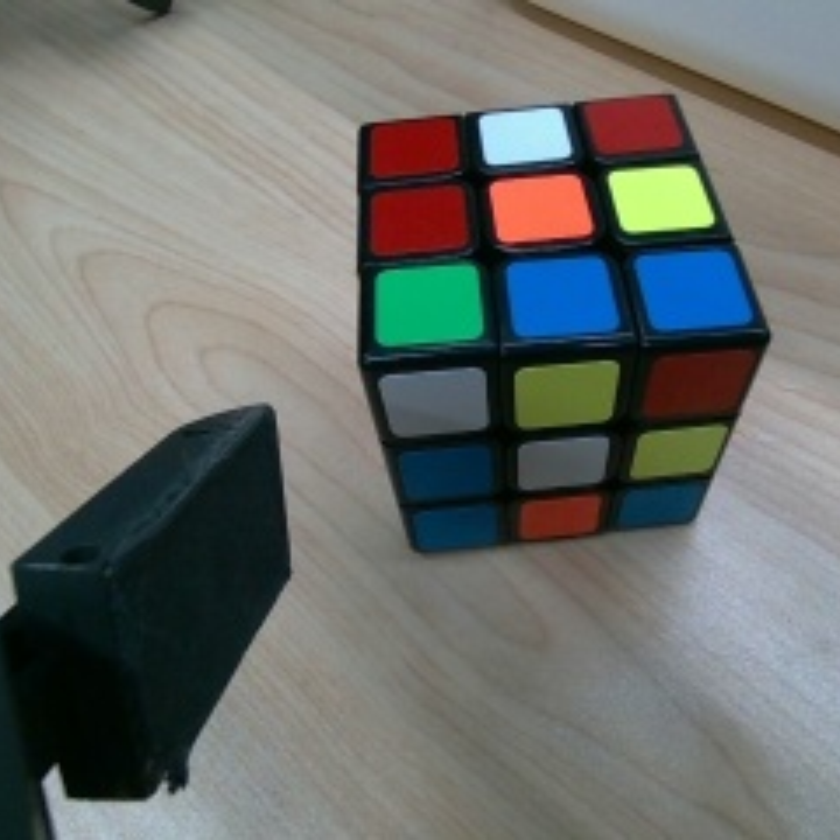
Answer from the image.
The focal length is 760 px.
the puzzle cube at pixel (x=547, y=316) - width (cm): 5
approx. length of the puzzle cube at pixel (x=547, y=316) (cm): 8
